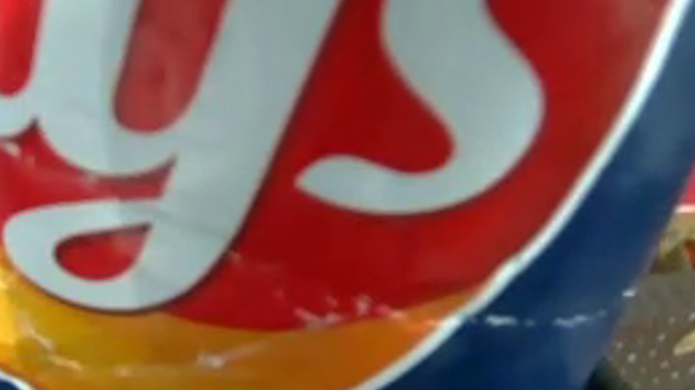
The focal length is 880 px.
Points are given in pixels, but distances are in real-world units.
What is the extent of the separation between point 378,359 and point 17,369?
2.5cm

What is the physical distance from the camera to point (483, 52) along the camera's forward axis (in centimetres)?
4.7

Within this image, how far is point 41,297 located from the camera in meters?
0.06

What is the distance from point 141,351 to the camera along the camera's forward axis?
0.06 metres

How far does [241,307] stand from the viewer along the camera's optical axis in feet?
0.18

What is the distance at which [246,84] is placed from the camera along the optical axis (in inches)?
1.81

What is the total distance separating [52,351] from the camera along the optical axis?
0.189ft

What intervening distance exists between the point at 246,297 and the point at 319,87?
0.01 m

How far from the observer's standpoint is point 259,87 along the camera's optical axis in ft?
0.15

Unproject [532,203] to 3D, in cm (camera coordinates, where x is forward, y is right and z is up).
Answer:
(5.4, 1.0, 0.0)

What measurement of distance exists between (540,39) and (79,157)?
0.03m

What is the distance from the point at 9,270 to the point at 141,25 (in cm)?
2.0

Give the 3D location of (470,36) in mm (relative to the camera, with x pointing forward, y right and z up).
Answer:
(46, 6, 8)

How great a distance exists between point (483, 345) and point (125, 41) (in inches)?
1.24

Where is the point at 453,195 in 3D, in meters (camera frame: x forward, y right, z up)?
(0.053, 0.006, 0.000)

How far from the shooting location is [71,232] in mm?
51

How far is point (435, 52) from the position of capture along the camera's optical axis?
47 millimetres
